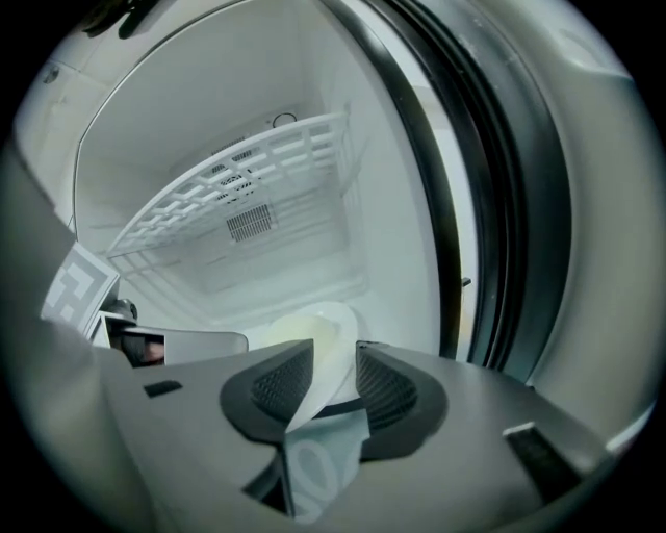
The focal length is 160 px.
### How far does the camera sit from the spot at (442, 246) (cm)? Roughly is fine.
~8 centimeters.

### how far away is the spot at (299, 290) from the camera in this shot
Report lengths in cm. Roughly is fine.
~30 centimeters.

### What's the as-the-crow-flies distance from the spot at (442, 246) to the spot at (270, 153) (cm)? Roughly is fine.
~15 centimeters.

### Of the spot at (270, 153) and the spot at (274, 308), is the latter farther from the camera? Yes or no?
Yes.

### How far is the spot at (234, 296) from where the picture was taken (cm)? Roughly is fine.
~29 centimeters.

